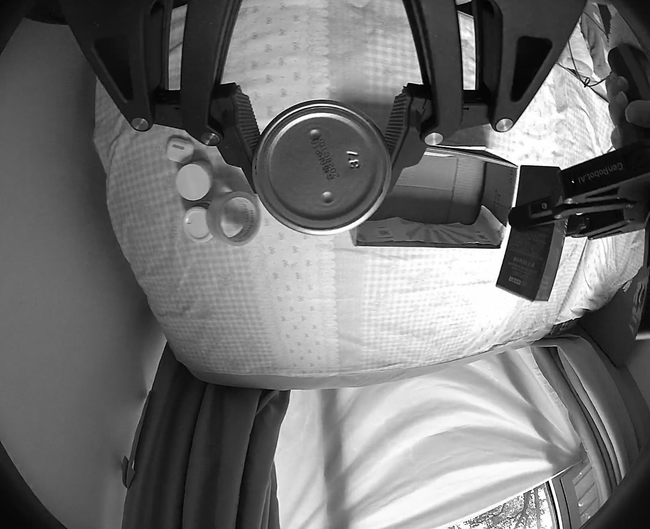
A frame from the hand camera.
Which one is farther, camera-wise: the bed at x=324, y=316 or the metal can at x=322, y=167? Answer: the bed
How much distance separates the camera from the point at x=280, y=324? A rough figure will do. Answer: 59 centimeters
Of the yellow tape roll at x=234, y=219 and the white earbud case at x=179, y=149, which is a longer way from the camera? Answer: the yellow tape roll
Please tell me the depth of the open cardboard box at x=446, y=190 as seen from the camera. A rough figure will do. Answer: 46 centimeters
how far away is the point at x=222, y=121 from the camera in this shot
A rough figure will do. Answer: 7 centimeters
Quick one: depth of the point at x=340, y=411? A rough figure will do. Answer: 85 centimeters
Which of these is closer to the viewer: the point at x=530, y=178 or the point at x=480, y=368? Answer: the point at x=530, y=178
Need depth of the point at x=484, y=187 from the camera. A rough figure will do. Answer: 45 centimeters
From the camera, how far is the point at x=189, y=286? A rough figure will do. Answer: 53 centimeters
